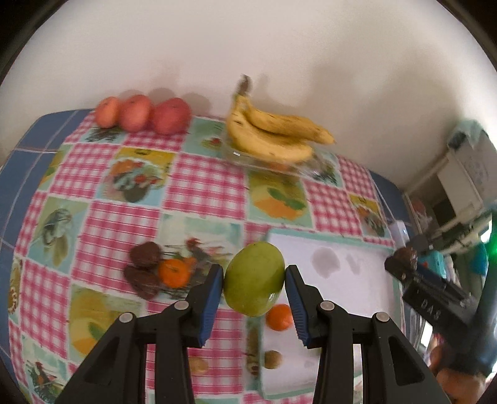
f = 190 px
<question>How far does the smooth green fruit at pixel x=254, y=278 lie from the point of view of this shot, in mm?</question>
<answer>105 mm</answer>
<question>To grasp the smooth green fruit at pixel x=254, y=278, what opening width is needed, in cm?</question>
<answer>3.5 cm</answer>
